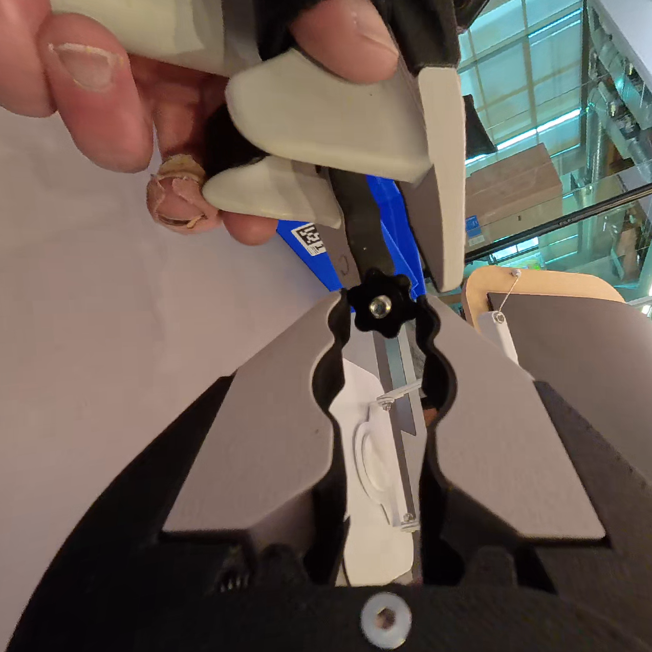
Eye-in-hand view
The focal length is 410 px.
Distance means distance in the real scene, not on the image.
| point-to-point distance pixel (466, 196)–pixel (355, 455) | 397 centimeters |
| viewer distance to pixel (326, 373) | 10 centimeters |
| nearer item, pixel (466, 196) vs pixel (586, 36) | pixel (466, 196) |
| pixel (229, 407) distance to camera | 9 centimeters |
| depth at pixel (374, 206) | 16 centimeters |
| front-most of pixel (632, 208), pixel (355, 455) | pixel (355, 455) |
